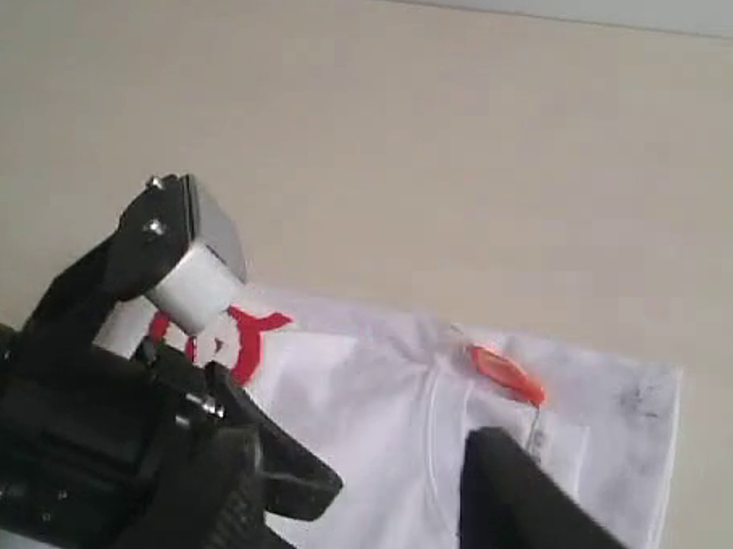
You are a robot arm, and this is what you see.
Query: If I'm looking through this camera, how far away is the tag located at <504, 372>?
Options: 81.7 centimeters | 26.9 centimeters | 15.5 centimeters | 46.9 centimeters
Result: 46.9 centimeters
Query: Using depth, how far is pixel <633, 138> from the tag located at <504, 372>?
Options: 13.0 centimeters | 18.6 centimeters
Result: 18.6 centimeters
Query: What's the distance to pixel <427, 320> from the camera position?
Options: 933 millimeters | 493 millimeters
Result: 493 millimeters
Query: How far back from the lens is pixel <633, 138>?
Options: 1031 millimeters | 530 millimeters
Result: 530 millimeters
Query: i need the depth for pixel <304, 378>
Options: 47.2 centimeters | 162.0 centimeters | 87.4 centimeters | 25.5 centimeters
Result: 47.2 centimeters
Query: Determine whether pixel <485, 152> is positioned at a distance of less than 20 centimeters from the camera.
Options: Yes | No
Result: No
